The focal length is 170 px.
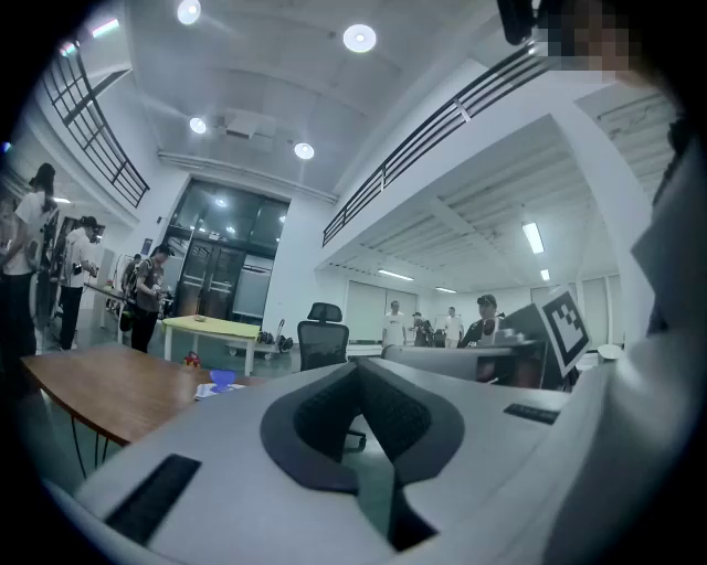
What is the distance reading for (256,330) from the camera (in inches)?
74.86

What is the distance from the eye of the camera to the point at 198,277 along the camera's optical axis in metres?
3.360

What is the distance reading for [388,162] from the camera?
232.2cm

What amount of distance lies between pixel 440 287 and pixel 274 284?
5.244 m

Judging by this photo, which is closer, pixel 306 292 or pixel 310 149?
pixel 310 149

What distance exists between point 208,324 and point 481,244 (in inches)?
154.48

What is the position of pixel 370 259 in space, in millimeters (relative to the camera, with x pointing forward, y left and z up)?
(4050, -411, 526)

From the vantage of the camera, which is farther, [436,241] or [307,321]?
[436,241]

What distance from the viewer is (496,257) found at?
8.637 feet

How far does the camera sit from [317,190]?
4636 mm

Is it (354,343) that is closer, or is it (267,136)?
(267,136)

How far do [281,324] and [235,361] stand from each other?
131.7 centimetres

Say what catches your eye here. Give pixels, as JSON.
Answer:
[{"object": "wet wipes pack", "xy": [208, 390]}]

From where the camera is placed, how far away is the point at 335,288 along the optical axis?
4862 millimetres

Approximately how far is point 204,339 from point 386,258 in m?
4.413

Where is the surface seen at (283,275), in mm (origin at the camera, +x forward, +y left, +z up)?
(4194, 1859, 155)

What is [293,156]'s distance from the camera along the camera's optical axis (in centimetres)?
358.3

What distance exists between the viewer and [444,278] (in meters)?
4.609
